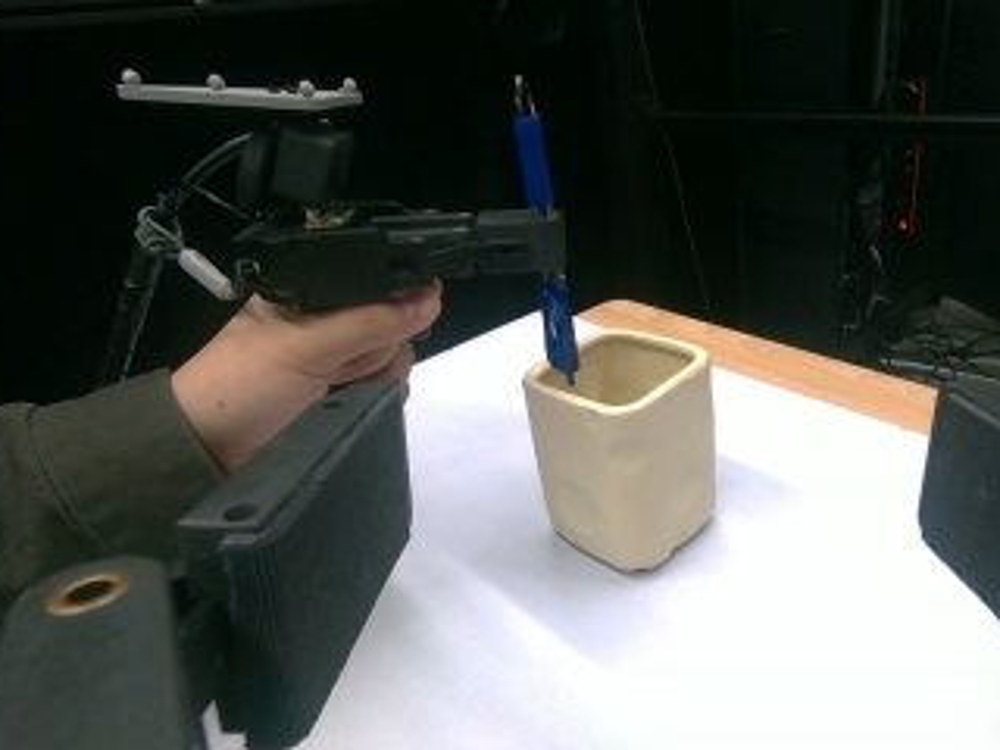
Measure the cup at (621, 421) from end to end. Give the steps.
Real size ≈ 13.5 cm
Edges: (610, 331), (640, 567)
Size in the image = √((640 - 610)² + (567 - 331)²) = 238 px
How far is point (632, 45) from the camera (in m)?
1.385
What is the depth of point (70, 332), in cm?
90.3
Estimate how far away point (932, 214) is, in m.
2.044
